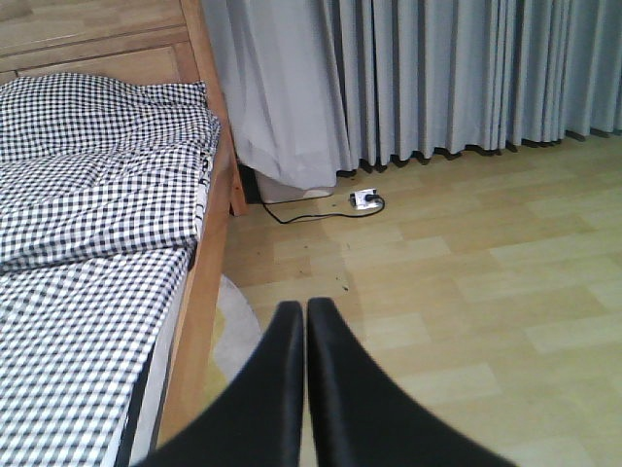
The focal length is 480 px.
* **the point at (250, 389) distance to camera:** 3.1 in.
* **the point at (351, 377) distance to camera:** 3.2 in.
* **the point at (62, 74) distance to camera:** 67.0 in.
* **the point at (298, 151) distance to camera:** 79.5 in.
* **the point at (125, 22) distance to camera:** 67.2 in.
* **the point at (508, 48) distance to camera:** 80.9 in.
